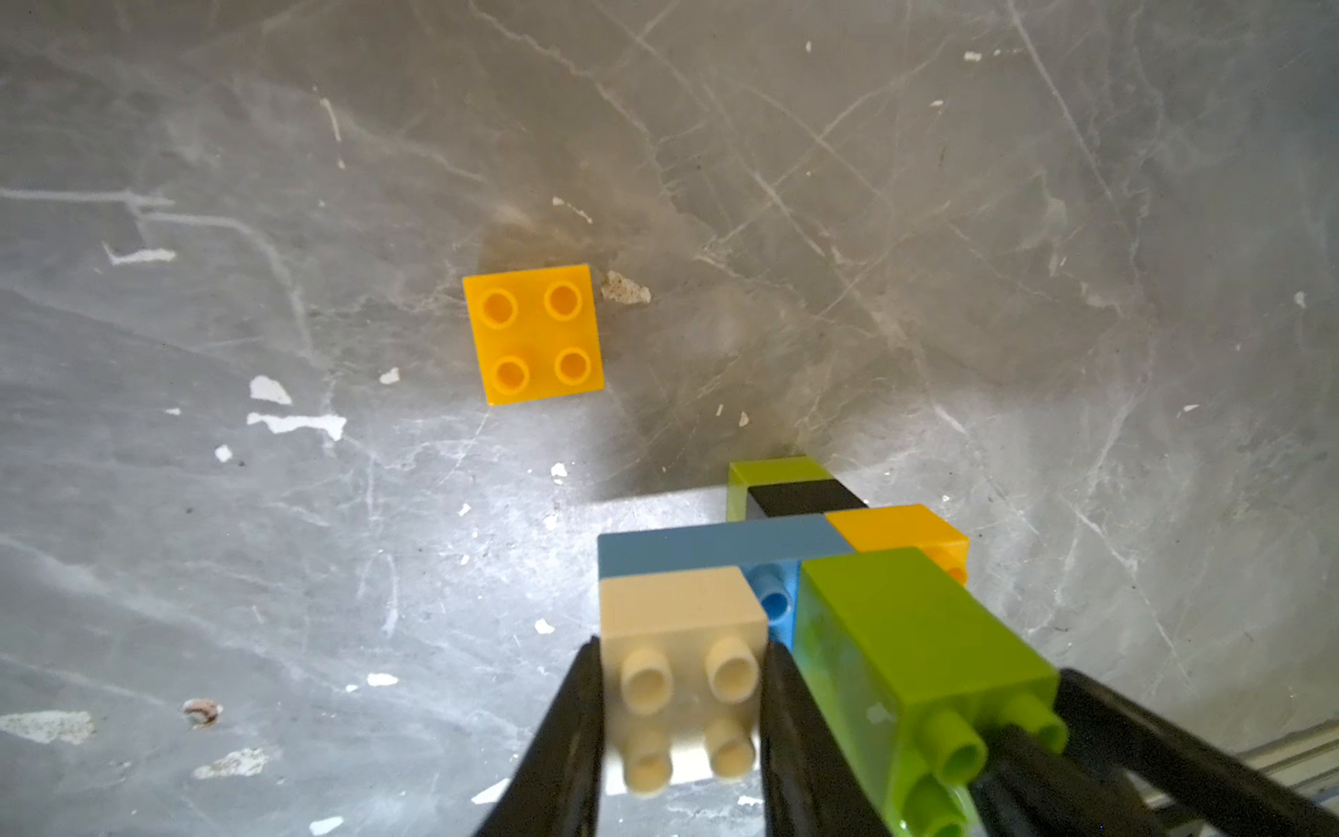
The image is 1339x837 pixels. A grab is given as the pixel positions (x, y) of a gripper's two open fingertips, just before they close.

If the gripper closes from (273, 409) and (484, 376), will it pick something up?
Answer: No

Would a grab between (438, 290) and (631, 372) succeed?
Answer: Yes

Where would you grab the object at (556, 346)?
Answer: [[439, 340], [633, 320]]

